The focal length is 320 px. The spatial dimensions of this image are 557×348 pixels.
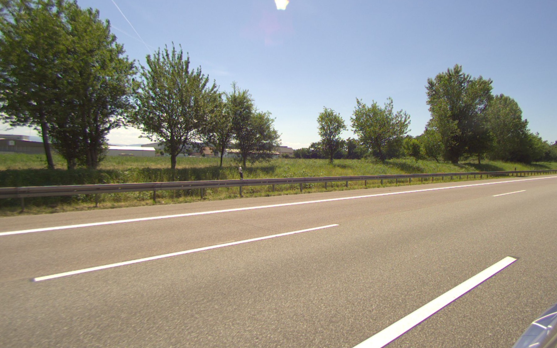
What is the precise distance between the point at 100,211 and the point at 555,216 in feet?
44.4

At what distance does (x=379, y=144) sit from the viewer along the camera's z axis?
3452 cm

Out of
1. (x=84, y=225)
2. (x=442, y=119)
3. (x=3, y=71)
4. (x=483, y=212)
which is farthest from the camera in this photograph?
(x=442, y=119)

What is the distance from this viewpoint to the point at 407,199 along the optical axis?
13363mm

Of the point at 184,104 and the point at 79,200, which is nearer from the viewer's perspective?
the point at 79,200

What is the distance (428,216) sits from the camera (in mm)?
9169

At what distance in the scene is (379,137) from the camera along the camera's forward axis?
35568mm

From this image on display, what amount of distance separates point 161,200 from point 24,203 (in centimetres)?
409

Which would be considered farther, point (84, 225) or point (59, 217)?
point (59, 217)

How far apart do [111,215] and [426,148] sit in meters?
42.1

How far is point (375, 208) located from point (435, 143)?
3770cm

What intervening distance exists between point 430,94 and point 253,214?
51.8m

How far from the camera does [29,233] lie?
278 inches

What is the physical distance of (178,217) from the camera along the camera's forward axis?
9036mm

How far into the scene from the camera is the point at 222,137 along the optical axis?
20.9 m

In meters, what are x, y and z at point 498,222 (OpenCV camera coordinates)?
(5.60, 1.18, 8.16)

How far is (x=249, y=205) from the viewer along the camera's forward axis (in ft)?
37.4

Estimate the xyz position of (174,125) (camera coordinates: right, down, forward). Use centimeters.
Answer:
(-611, -275, 1903)

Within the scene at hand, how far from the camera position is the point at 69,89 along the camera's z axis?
14.6m

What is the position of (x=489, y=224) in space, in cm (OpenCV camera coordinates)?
(518, 120, 788)

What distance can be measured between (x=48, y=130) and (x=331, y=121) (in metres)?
21.5

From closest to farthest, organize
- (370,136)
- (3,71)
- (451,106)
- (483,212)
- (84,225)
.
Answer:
1. (84,225)
2. (483,212)
3. (3,71)
4. (370,136)
5. (451,106)

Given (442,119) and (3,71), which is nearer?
(3,71)
